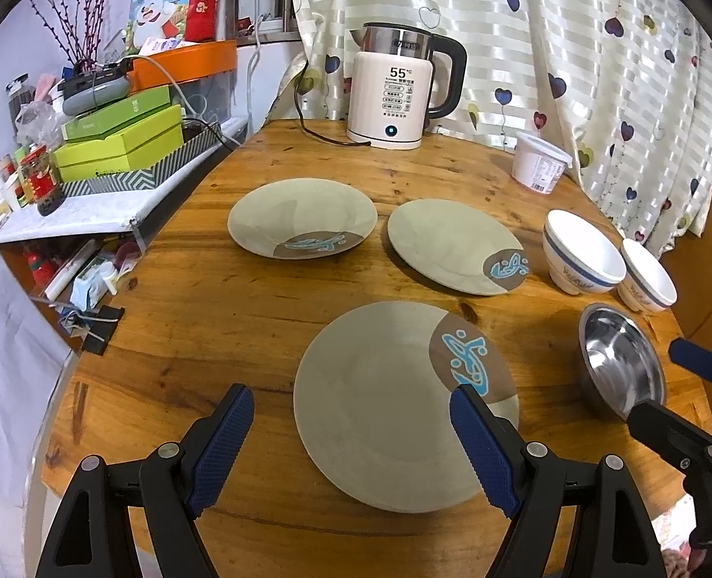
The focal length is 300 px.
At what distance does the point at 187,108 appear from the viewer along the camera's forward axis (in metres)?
0.46

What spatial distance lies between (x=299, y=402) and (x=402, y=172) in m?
0.37

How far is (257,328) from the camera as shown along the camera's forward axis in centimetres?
21.7

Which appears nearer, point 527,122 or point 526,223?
point 526,223

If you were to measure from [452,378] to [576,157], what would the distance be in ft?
2.30

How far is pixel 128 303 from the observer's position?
220 mm

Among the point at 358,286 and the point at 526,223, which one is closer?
the point at 358,286

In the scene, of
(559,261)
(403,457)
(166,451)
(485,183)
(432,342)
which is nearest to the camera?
(166,451)

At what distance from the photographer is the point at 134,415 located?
0.507 ft

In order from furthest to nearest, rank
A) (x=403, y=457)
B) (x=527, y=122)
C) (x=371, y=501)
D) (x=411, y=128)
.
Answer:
(x=527, y=122) > (x=411, y=128) > (x=403, y=457) > (x=371, y=501)

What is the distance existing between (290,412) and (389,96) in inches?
19.04

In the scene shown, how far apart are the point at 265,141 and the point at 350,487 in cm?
55.0

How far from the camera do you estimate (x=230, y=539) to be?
114 millimetres

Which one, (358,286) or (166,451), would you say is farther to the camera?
(358,286)

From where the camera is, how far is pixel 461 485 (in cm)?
13.9

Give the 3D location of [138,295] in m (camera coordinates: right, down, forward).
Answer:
(-0.202, 0.002, 0.227)

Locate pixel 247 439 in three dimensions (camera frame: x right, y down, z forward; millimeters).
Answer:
(-66, 92, 159)

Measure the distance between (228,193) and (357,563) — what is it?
1.302 feet

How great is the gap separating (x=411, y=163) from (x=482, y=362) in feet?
1.20

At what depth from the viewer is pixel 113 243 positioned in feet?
1.95

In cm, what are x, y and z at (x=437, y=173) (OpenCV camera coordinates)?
(12.9, -18.4, 44.2)

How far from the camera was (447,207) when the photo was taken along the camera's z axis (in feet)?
1.08

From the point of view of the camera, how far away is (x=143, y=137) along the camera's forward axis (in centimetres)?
34.1
